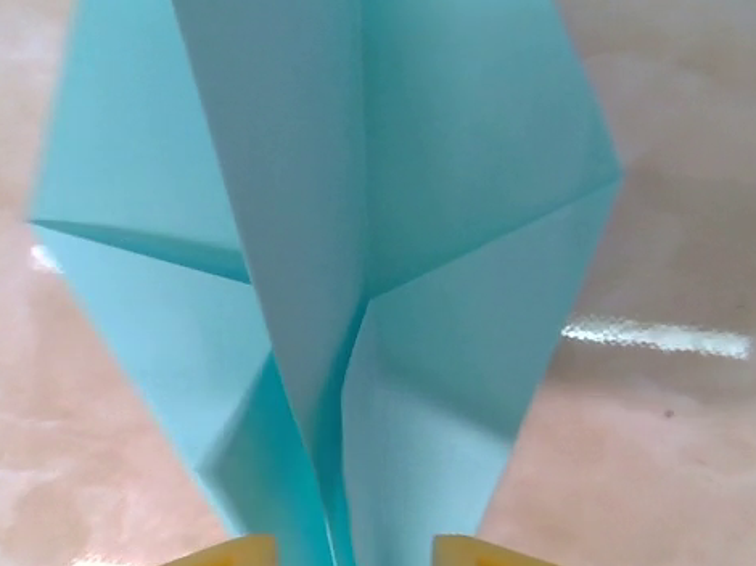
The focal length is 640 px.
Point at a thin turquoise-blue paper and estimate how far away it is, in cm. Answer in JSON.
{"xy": [328, 182], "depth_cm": 11.2}
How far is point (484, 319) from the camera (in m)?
0.12
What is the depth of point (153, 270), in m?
0.13
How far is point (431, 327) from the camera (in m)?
0.12
